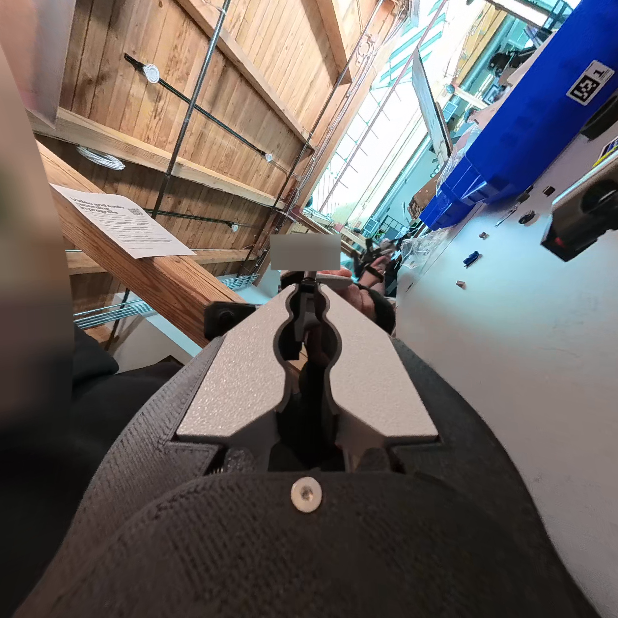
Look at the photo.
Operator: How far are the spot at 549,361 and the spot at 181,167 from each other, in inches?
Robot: approx. 137.3 in
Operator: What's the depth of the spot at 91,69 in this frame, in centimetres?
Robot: approx. 198.5 cm
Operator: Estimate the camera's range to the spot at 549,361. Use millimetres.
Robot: approx. 144 mm
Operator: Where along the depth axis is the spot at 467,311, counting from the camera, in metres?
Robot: approx. 0.285 m
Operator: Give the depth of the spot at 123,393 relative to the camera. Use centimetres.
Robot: approx. 27.9 cm
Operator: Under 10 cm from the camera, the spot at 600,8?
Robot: nope
